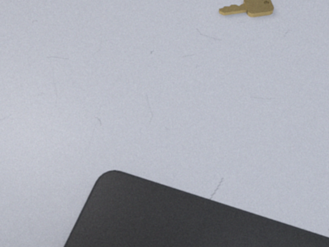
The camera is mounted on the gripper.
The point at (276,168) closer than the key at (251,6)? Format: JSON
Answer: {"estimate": true}
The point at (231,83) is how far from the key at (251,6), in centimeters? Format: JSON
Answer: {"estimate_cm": 7}
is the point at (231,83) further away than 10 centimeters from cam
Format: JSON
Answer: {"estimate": true}
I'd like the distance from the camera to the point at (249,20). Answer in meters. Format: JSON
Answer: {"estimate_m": 0.26}
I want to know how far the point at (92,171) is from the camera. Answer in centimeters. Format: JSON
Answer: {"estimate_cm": 20}
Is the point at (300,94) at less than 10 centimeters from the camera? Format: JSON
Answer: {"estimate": false}
